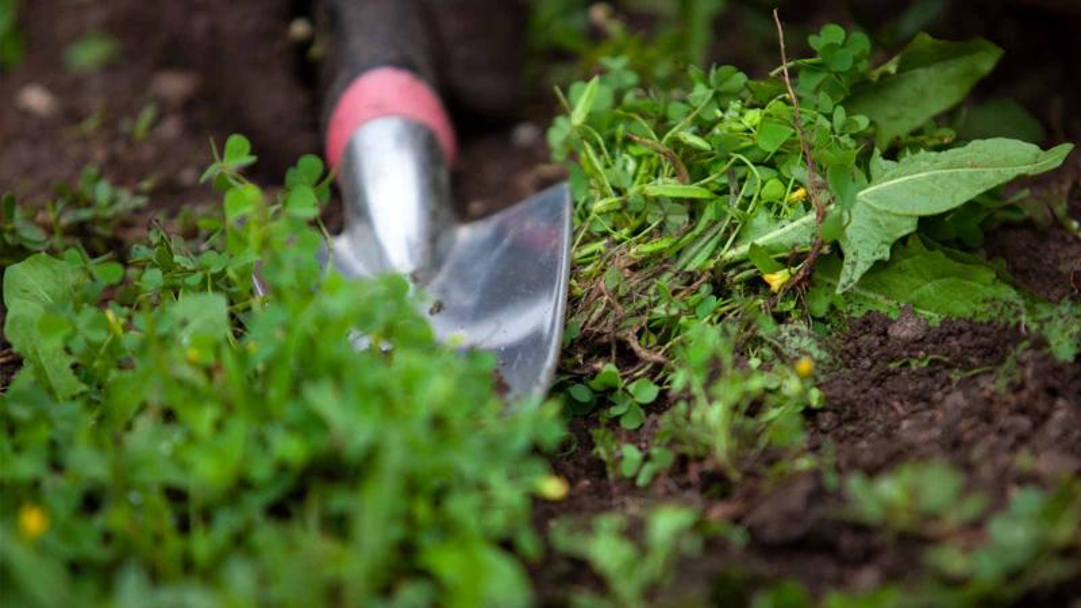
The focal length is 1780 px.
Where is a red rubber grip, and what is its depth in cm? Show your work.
Pixel: (388, 103)
Edge pixels: (331, 114), (445, 108)
Size in the image = √((445 − 331)² + (114 − 108)²) = 114 px
Real size ≈ 3.6 cm
Distance = focal length × real size / size in the image = 1780 × 3.6 / 114 = 56.2 cm
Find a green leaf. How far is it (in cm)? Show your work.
Pixel: (930, 193)
Edge pixels: (841, 242), (1070, 145)
Size in the image = √((1070 − 841)² + (242 − 145)²) = 249 px
Real size ≈ 6.4 cm
Distance = focal length × real size / size in the image = 1780 × 6.4 / 249 = 45.8 cm
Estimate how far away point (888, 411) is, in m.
0.439
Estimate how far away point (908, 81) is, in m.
0.495
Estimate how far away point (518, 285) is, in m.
0.484
